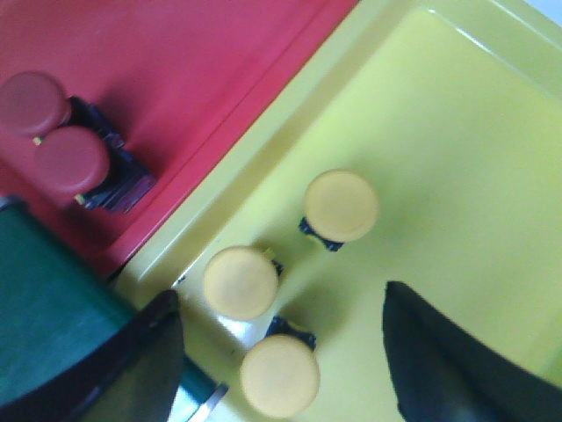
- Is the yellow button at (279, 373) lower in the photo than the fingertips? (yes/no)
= Yes.
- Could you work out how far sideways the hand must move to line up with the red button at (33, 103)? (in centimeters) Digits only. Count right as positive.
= -13.5
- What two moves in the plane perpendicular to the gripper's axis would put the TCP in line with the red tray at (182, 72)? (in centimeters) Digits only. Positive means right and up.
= [-7.4, 4.8]
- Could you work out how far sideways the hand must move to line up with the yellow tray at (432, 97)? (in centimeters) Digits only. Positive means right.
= 10.3
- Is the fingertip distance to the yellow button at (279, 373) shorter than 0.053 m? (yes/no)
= No.
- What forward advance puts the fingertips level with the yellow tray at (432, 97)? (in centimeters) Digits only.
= 21.4
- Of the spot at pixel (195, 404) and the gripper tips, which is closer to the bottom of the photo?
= The spot at pixel (195, 404).
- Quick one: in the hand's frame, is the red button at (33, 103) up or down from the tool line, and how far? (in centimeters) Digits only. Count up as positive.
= 3.8
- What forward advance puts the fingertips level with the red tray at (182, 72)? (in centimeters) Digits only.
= 22.8
